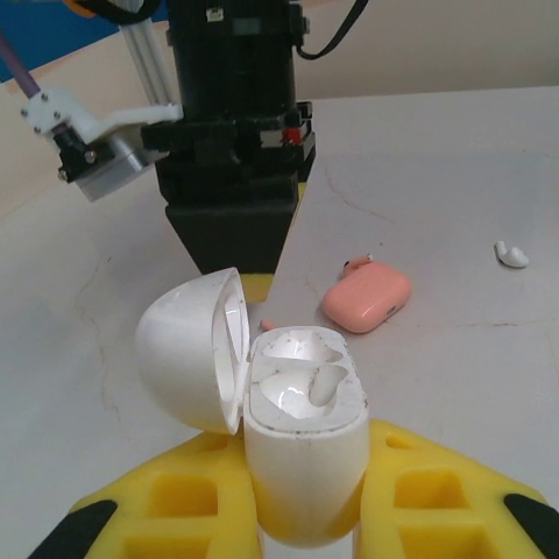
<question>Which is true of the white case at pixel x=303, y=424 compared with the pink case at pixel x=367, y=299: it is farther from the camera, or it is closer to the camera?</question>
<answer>Closer.</answer>
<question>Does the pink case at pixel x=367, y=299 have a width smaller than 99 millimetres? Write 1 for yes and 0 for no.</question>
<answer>1</answer>
